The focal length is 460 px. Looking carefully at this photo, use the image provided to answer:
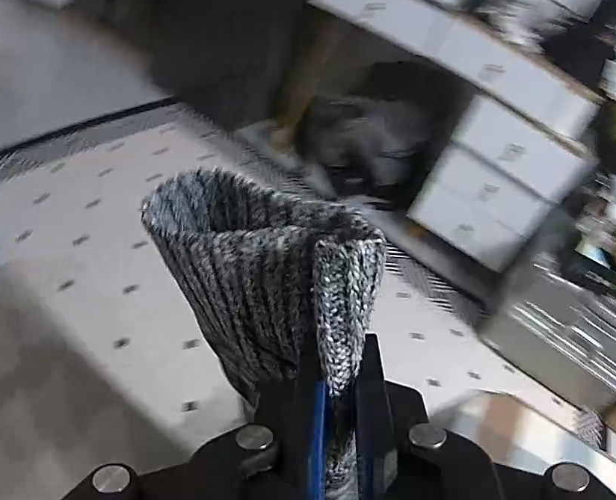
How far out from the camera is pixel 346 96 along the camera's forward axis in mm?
1475

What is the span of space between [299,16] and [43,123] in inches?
35.03

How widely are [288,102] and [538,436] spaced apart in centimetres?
139.2

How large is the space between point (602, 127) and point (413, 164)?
625 mm

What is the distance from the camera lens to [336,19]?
1377mm

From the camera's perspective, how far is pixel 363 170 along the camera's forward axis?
153.7 cm

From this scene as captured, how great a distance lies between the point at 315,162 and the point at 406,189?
323mm

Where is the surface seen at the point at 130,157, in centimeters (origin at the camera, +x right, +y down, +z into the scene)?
(-50.7, -25.8, 123.1)

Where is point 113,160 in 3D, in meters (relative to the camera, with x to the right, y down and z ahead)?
(-0.544, -0.243, 1.191)

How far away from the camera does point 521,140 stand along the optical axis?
117.7cm

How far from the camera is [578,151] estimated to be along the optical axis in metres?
1.108

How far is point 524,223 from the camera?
4.190ft

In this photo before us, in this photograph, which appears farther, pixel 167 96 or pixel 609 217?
pixel 167 96

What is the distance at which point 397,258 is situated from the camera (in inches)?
51.59

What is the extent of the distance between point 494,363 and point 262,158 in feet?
3.080

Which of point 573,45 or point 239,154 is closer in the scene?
point 573,45

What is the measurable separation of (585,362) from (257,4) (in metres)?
1.450

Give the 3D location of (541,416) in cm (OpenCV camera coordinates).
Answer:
(27.6, 20.3, 47.9)

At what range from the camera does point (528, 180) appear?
121.8 centimetres

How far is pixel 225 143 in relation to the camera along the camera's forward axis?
4.771ft

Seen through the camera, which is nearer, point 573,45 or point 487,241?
point 573,45
